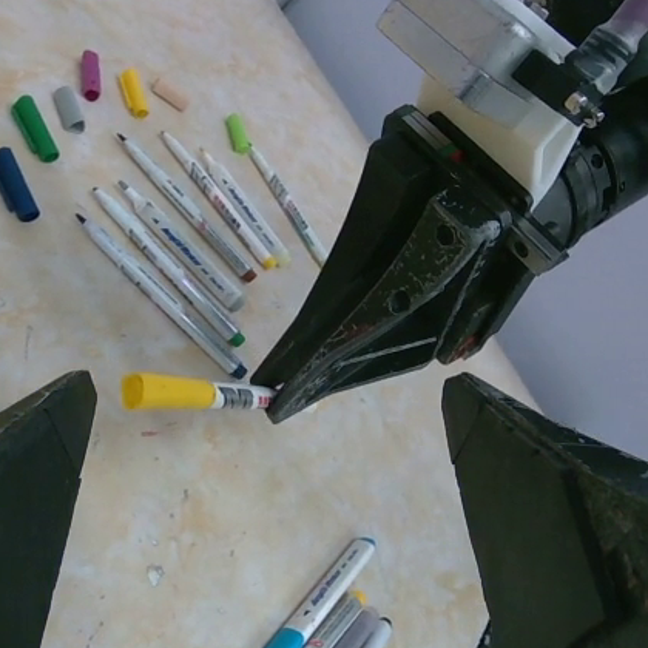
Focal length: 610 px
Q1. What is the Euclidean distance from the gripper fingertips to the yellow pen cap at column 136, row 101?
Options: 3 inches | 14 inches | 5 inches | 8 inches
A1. 14 inches

